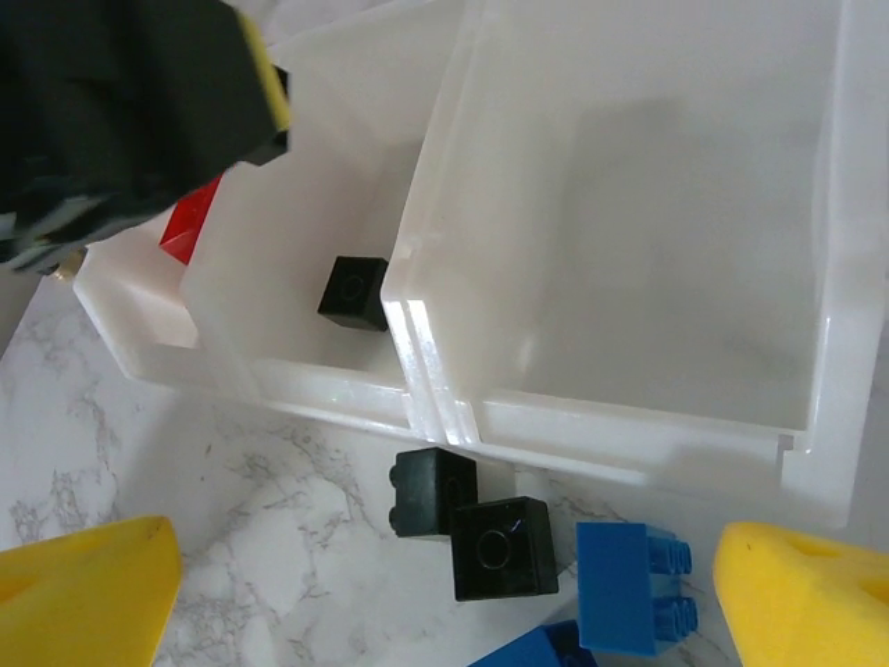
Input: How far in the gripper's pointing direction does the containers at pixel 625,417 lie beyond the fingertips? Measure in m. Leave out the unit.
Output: 0.066
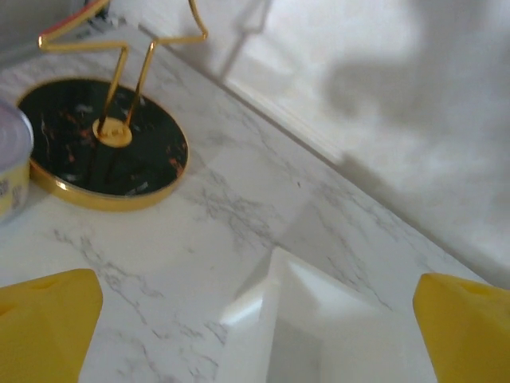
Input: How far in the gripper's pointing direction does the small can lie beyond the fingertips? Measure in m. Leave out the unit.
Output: 0.102
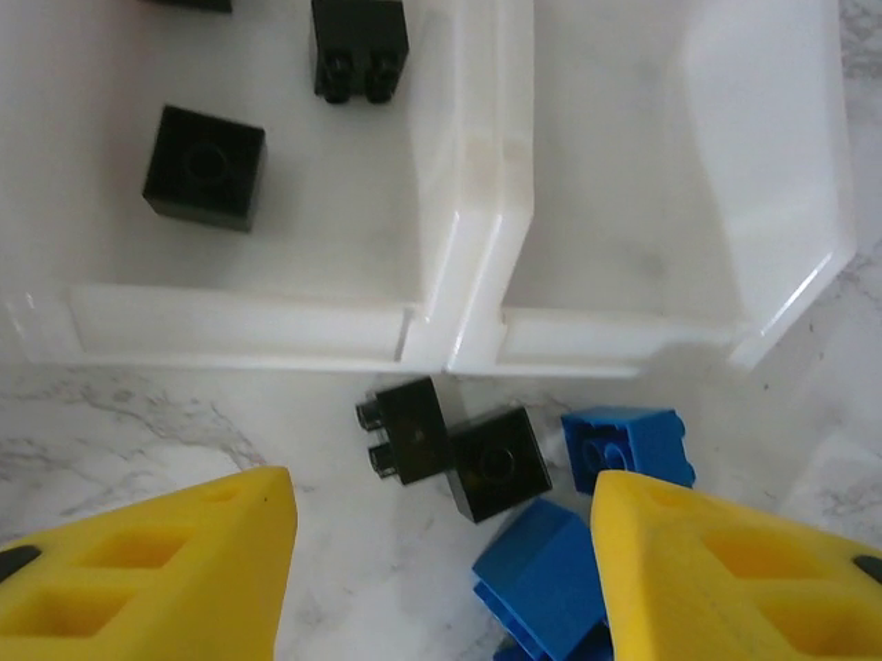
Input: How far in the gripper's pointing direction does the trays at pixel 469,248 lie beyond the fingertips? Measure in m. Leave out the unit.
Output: 0.068
